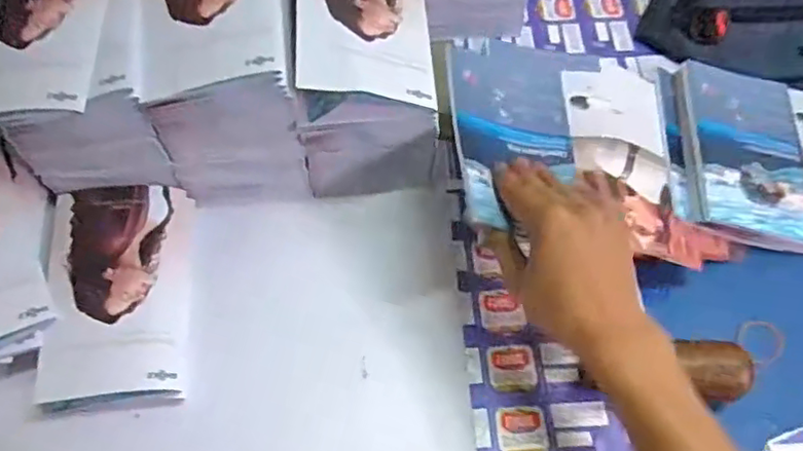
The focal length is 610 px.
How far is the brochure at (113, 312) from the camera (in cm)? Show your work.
Endpoints: (110, 187), (110, 402)
Real size ~ 16.7 cm
Size in the image = 402 - 187 = 215 px
Depth = focal length * real size / size in the image = 610 * 16.7 / 215 = 47.4 cm
